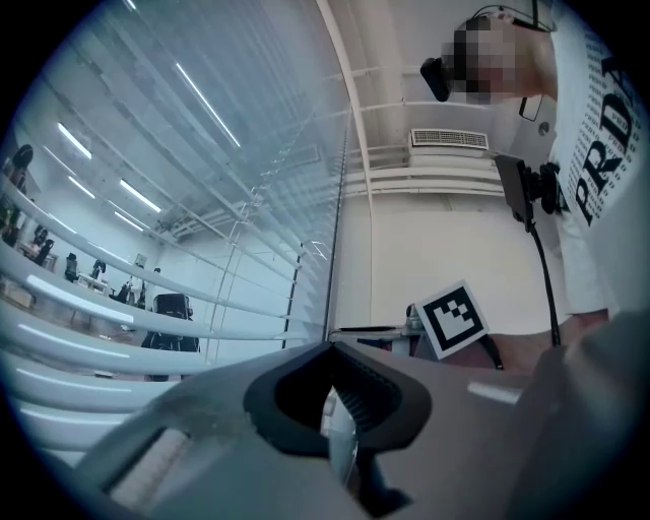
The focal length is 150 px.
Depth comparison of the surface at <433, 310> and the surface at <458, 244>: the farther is the surface at <458, 244>.
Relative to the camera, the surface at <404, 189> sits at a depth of five feet.
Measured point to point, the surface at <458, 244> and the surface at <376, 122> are six feet apart.
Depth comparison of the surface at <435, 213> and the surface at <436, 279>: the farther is the surface at <435, 213>.
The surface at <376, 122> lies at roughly five feet from the camera.
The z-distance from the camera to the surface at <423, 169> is four feet.
